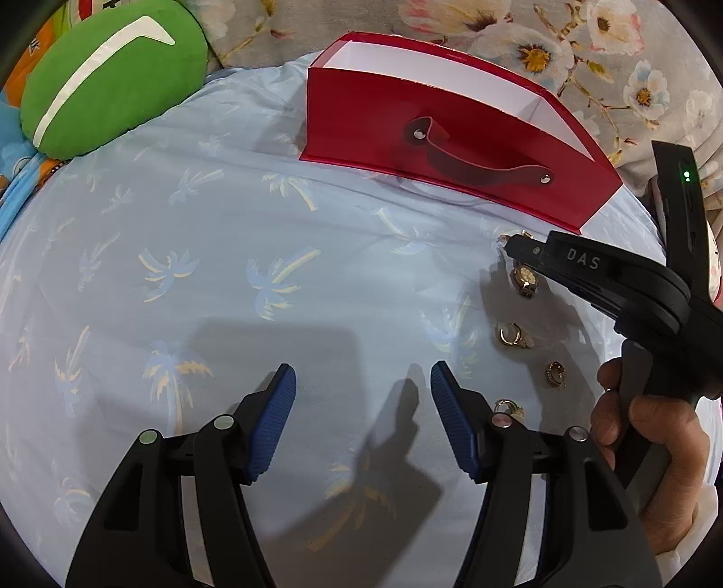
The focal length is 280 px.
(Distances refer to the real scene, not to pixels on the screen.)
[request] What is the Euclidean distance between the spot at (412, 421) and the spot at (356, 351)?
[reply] ~4.5 cm
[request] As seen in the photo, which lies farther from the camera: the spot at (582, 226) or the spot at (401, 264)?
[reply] I think the spot at (582, 226).
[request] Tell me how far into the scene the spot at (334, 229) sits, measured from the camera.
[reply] Its depth is about 18.2 cm.
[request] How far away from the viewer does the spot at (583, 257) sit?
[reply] I'd say 9.5 cm.
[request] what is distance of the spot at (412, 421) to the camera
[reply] That's 12.3 cm.
